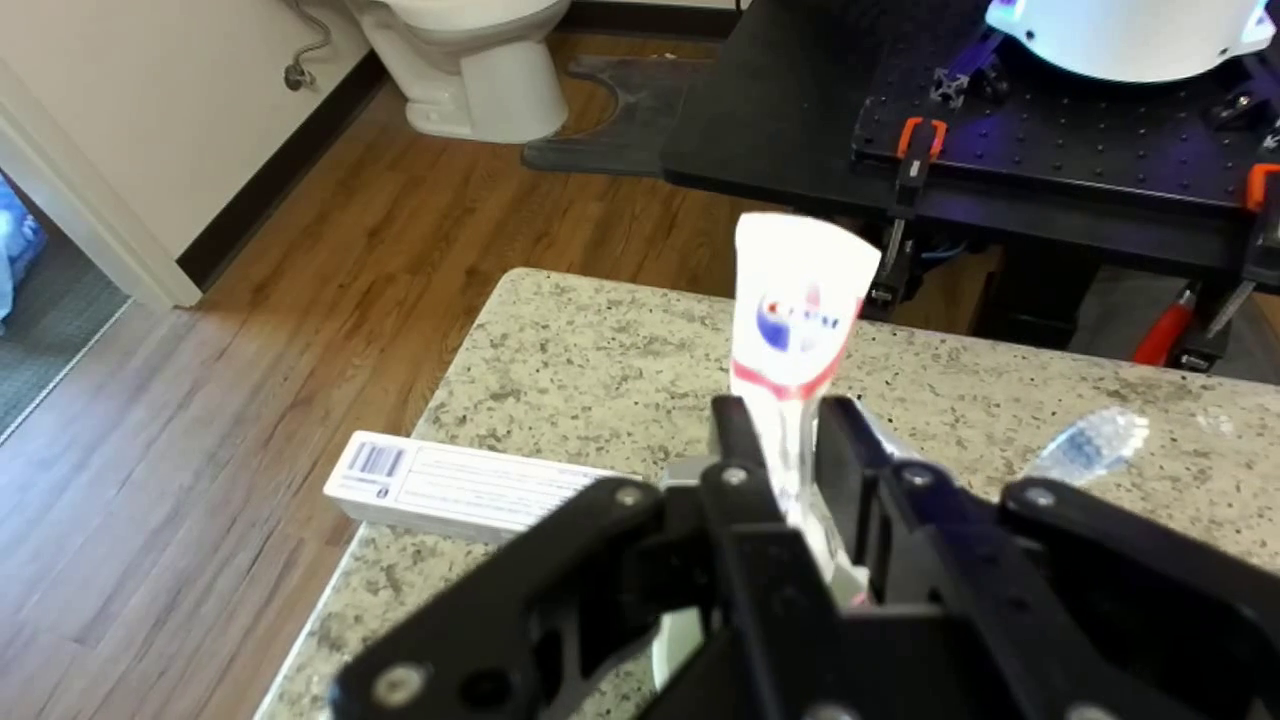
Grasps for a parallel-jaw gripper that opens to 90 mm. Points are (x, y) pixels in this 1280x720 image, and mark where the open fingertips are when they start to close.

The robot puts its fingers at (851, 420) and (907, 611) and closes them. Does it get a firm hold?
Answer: No

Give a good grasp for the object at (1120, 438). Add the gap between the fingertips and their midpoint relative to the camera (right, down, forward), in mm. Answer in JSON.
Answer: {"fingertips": [[1039, 435], [1088, 557]], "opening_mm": 34, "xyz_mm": [105, 33, 186]}

